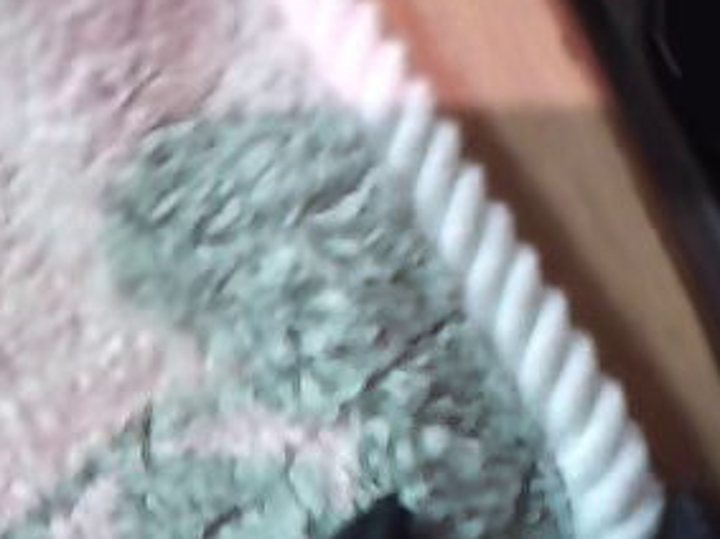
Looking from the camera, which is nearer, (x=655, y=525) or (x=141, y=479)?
(x=655, y=525)

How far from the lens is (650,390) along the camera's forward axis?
0.133 meters

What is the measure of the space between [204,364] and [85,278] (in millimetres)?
19

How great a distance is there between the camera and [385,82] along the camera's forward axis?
0.140 meters

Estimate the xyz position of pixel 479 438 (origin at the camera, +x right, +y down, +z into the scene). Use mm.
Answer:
(13, 19, 128)

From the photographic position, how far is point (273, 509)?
13.7cm

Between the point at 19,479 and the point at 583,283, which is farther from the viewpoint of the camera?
the point at 19,479

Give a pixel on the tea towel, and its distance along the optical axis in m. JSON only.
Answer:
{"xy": [47, 169], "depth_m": 0.151}

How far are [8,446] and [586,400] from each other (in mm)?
75

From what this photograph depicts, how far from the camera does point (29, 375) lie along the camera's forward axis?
0.151 meters

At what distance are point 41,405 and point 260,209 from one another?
3.8 cm

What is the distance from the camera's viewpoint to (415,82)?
141 millimetres

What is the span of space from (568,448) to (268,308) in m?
0.041

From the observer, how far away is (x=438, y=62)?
0.470 feet

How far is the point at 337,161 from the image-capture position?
140 mm

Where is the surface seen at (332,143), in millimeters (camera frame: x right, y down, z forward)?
(-3, -15, 140)

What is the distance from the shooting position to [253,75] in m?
0.145
